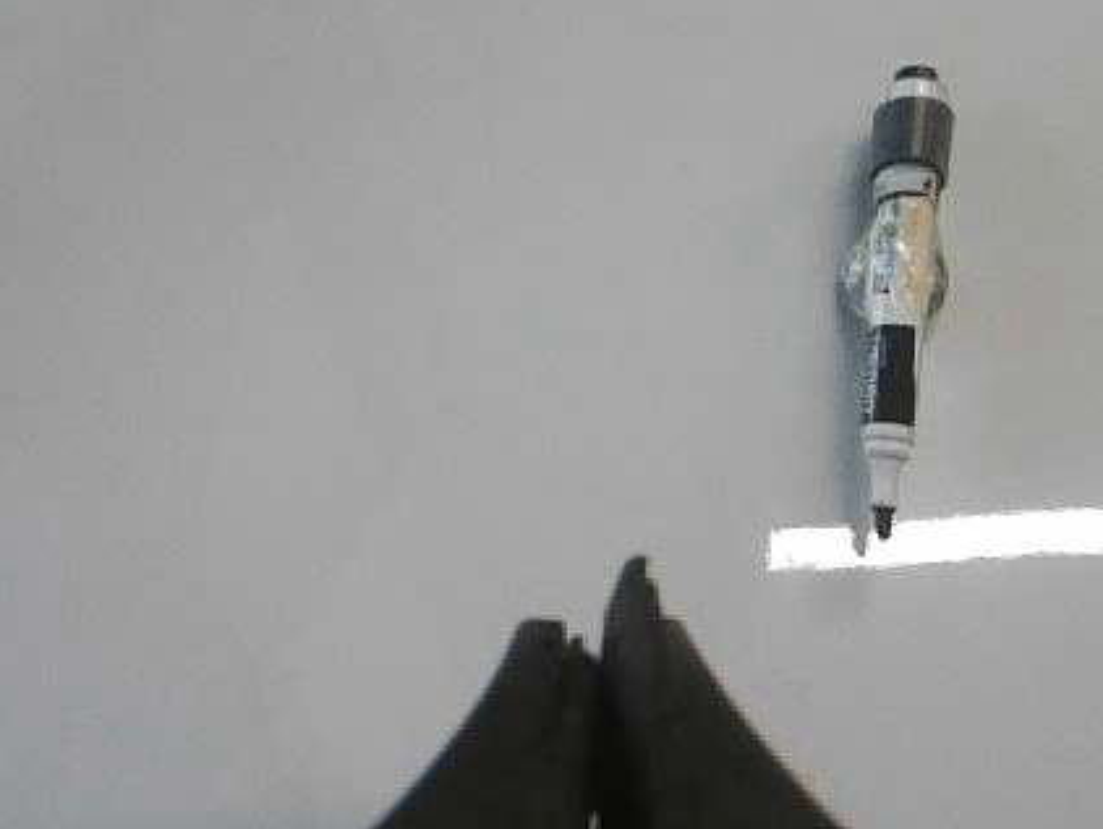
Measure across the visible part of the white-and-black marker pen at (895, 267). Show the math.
Real size ≈ 13.2 cm
Opposite edges: (882, 537), (905, 69)
Size in pixels = √((905 - 882)² + (537 - 69)²) = 469 px
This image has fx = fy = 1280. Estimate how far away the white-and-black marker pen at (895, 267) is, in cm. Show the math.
Depth = focal length · real size / size in pixels = 1280 · 13.2 / 469 = 36.0 cm
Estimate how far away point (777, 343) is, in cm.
38.0
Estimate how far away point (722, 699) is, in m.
0.11
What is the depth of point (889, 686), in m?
0.36
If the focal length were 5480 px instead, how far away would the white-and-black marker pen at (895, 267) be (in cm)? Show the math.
Depth = focal length · real size / size in pixels = 5480 · 13.2 / 469 = 154.2 cm
